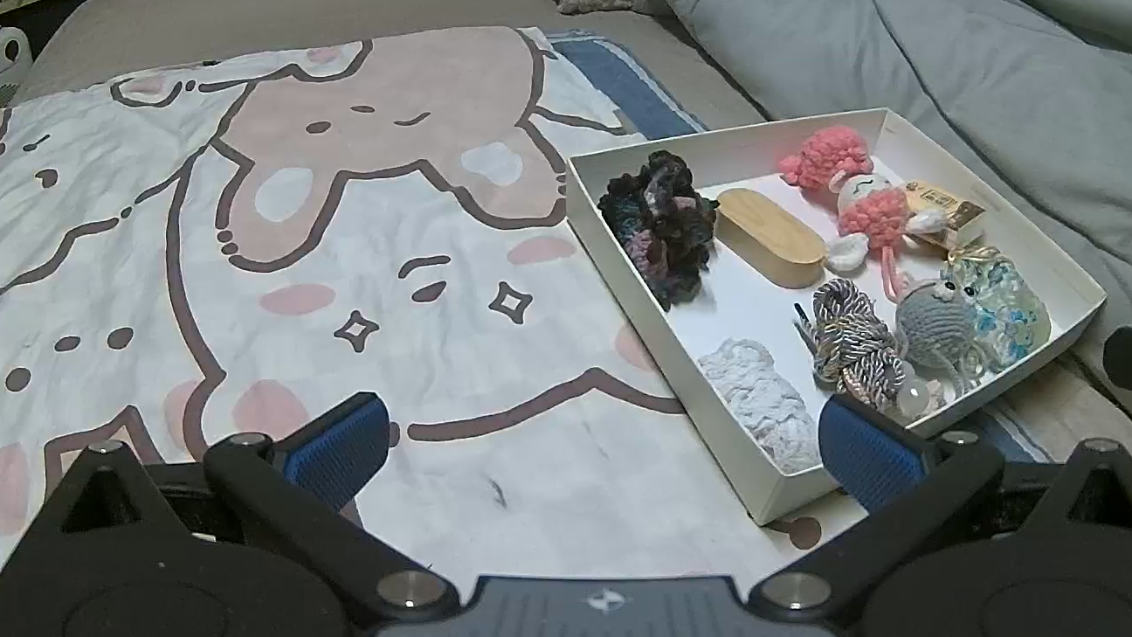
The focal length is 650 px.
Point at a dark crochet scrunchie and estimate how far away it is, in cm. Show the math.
Position in the image: (665, 221)
Opposite edges: (634, 174), (701, 275)
Span in pixels = sqrt((701 - 634)^2 + (275 - 174)^2) = 121 px
Real span ≈ 8.0 cm
Distance = focal length * real span / span in pixels = 650 * 8.0 / 121 = 43.0 cm
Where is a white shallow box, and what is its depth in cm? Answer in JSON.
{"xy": [632, 256], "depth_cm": 40.2}
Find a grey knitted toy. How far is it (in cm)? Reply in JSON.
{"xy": [938, 321], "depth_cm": 35.7}
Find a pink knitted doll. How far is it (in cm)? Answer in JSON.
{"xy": [859, 195], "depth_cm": 45.1}
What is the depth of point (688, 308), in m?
0.415
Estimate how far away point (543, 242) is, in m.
0.459
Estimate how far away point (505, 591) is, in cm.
6.0
